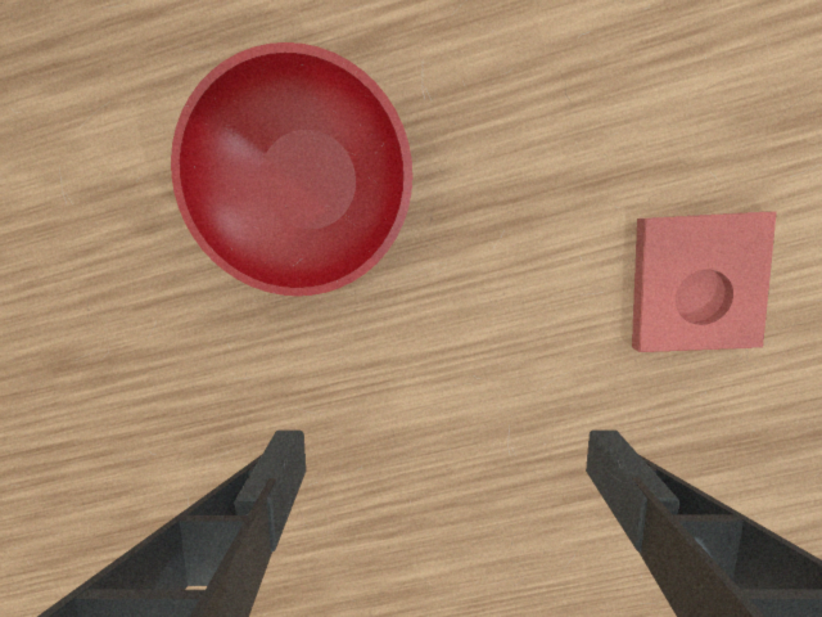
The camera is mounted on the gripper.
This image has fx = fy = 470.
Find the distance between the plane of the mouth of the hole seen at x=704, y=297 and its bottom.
6 mm

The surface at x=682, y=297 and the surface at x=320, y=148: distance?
177 mm

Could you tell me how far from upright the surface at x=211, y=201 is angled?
39 degrees

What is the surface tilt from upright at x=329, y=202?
90 degrees

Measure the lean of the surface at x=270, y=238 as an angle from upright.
55 degrees

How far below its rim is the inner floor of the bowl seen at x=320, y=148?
26 mm

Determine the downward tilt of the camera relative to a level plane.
78 degrees

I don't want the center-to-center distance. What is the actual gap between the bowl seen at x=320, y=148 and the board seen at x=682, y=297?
103 mm

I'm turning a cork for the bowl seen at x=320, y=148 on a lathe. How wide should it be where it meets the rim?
89 mm

